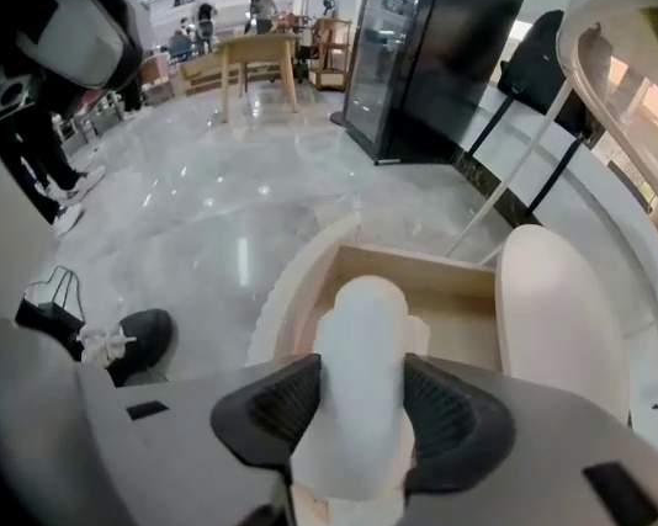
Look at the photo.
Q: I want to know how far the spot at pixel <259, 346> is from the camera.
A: 5.6 in
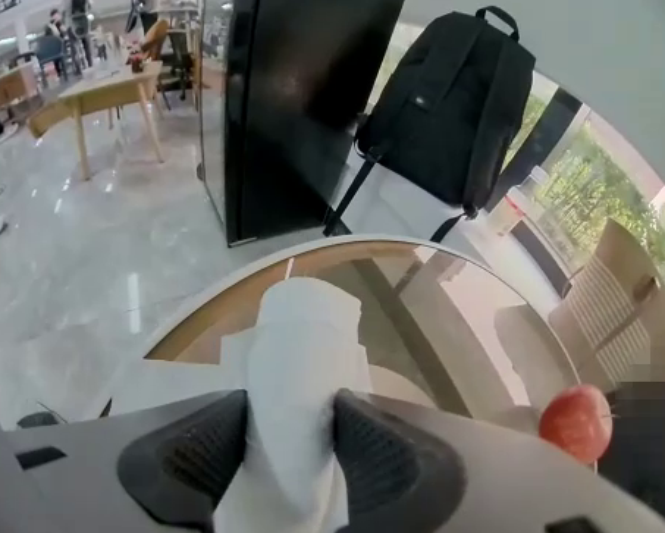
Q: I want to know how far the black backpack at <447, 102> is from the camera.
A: 18.3 in
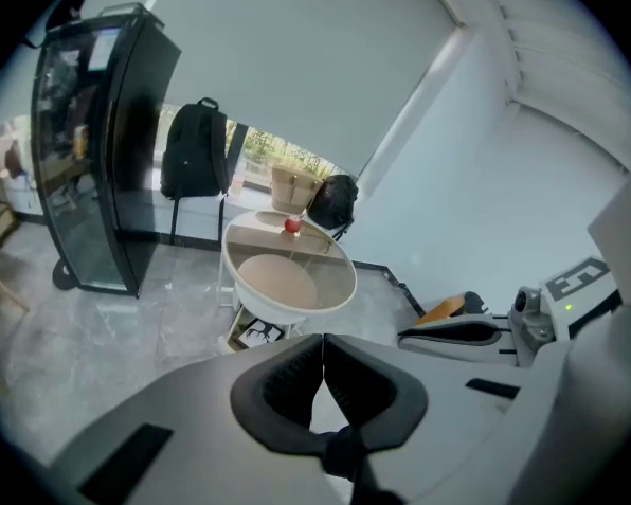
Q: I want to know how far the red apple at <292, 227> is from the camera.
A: 30.5 in
